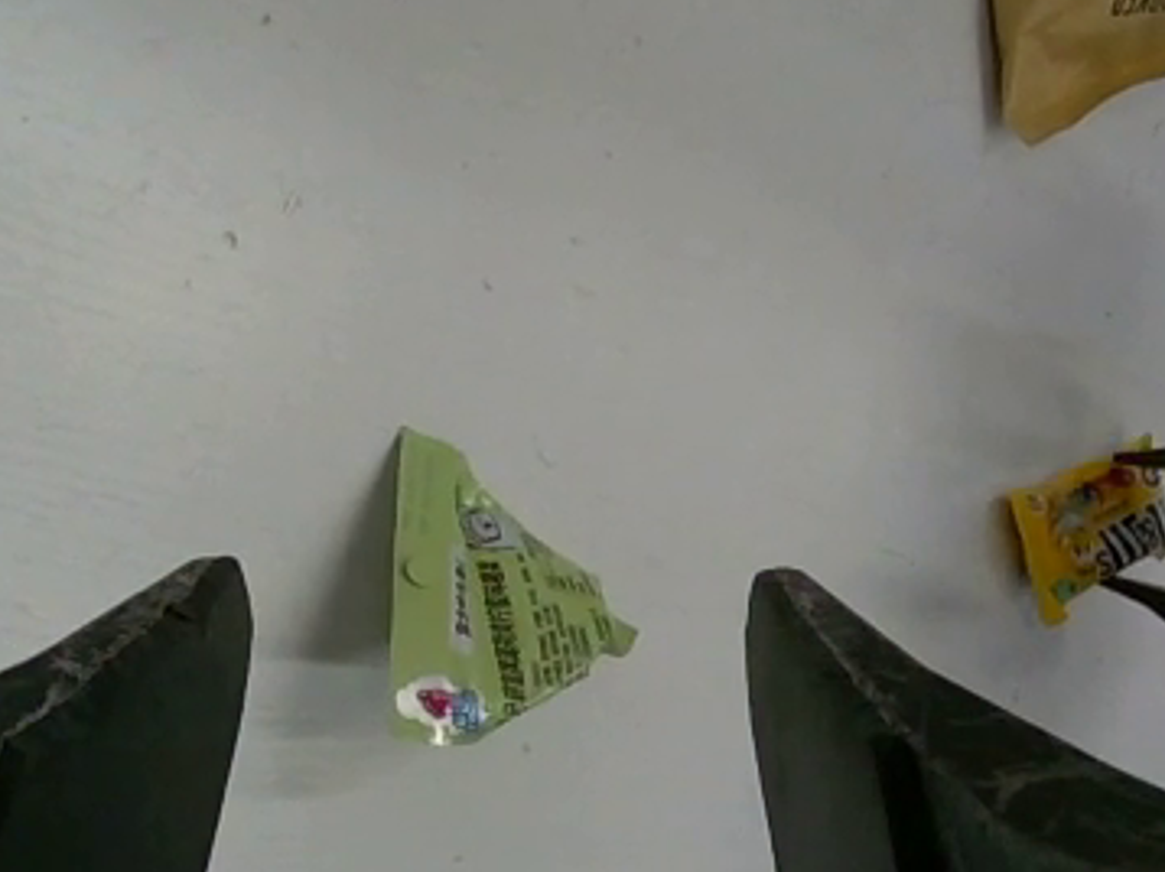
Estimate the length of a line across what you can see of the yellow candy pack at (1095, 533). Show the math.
True span ≈ 5.1 cm
Endpoints: (1075, 471), (1110, 576)
Apparent span = √((1110 - 1075)² + (576 - 471)²) = 111 px
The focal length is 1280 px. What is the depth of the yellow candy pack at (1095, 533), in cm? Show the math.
Depth = focal length × true span / apparent span = 1280 × 5.1 / 111 = 58.8 cm
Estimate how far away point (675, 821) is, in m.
0.44
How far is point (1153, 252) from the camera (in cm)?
66.1
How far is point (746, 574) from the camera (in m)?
0.45
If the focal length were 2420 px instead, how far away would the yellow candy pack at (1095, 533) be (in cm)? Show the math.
Depth = focal length × true span / apparent span = 2420 × 5.1 / 111 = 111.2 cm
